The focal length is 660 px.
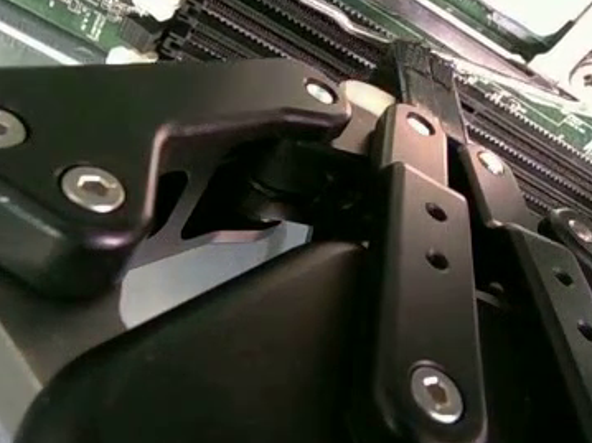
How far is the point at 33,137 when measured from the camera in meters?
0.079

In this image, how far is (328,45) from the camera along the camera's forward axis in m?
0.161

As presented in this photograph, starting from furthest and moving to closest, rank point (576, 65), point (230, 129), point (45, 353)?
point (576, 65) → point (230, 129) → point (45, 353)

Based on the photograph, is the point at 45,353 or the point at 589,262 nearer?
the point at 45,353

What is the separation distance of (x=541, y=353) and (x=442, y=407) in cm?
2.7

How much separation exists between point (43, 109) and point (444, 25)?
10.1cm

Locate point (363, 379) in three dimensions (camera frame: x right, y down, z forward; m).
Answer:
(0.007, 0.017, 0.070)

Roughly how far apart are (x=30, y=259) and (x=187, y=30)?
0.093 metres

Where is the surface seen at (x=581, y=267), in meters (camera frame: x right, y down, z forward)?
(0.051, 0.008, 0.114)

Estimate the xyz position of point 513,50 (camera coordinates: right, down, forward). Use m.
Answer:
(0.053, -0.042, 0.153)

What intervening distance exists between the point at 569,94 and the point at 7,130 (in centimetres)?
12.9

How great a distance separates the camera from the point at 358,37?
6.22 inches

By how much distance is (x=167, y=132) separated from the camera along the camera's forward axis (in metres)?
0.091

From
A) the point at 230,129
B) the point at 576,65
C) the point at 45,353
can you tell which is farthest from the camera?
the point at 576,65

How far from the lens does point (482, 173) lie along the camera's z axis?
0.123 metres

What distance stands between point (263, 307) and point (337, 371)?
1.2 cm

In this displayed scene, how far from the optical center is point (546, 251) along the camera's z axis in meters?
0.104

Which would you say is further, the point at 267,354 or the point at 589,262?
the point at 589,262

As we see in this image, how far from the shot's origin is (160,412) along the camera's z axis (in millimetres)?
62

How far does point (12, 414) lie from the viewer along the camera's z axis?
2.83 inches

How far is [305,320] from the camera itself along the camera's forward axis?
0.260ft
